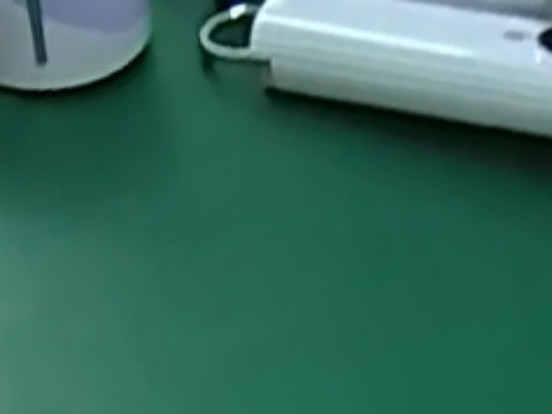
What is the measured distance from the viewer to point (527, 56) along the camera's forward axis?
0.451 metres

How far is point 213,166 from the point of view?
0.456 metres

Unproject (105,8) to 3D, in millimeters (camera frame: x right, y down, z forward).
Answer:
(-56, -65, 486)

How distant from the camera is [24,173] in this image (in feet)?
1.444

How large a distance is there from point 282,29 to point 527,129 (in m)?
0.083

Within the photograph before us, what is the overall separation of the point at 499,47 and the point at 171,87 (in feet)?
0.353

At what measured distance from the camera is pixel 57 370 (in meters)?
0.388

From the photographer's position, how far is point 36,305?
40.4 cm

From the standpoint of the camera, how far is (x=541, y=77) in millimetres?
448

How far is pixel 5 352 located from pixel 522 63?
7.01 inches

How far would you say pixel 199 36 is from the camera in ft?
1.626

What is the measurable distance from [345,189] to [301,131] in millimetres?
31

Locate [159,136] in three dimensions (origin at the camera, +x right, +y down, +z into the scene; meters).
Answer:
(-0.037, -0.022, 0.470)

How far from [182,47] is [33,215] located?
0.303ft

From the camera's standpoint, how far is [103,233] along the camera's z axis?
42.8cm

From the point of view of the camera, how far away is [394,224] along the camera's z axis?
0.448 metres

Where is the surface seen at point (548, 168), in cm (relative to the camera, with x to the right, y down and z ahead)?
(8.5, -1.2, 46.4)

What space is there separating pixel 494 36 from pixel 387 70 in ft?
0.116
